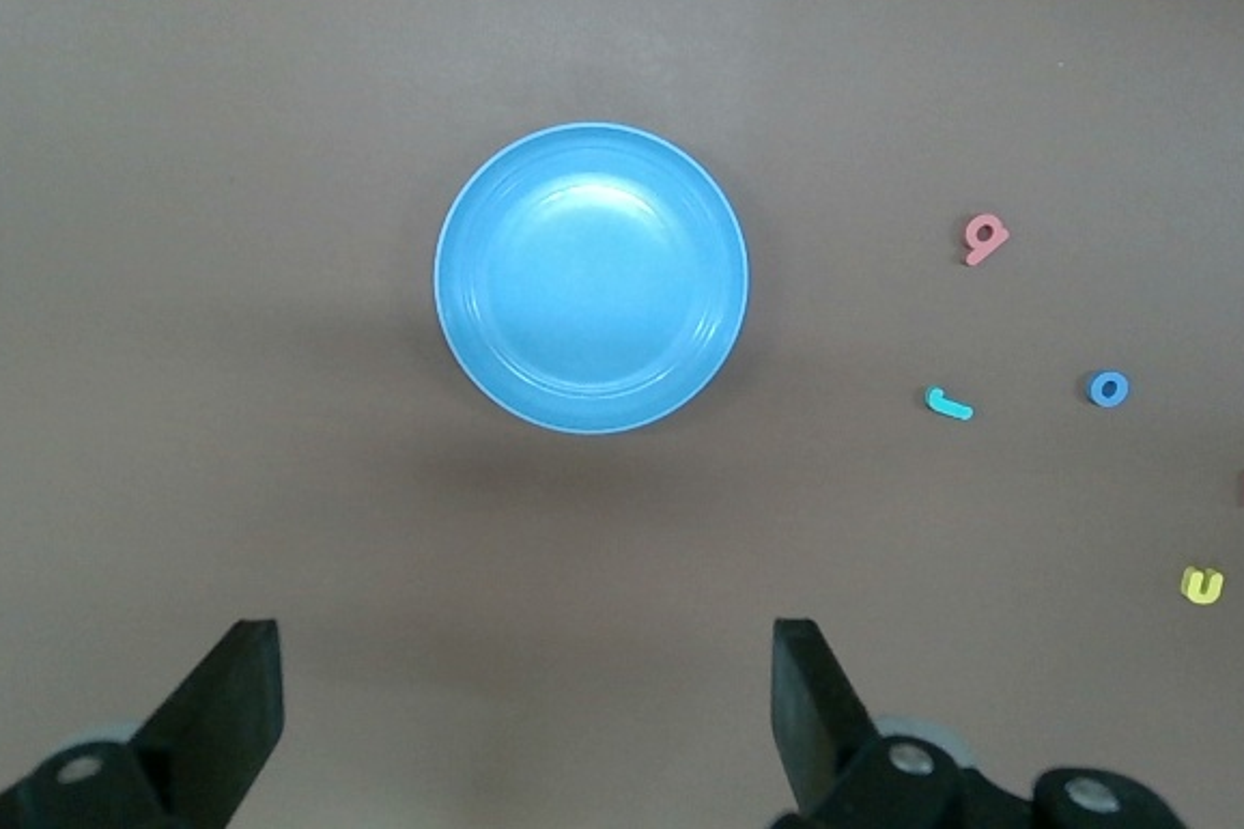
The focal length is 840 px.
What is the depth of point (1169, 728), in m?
0.606
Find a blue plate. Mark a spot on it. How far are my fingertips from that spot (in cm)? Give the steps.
Where the fingertips would meet: at (529, 637), depth: about 16.4 cm
Blue plate: at (590, 253), depth: about 53.9 cm
Forward = object depth - fingertip depth = 53.9 - 16.4 = 37.5 cm
Right of the fingertips: about 1.6 cm
Down from the fingertips: about -10.6 cm
Total distance = sqrt(forward^2 + right^2 + down^2) = sqrt(37.5^2 + 1.6^2 + (-10.6)^2) = 39.0 cm
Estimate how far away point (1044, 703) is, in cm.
60.1
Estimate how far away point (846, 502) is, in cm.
57.5
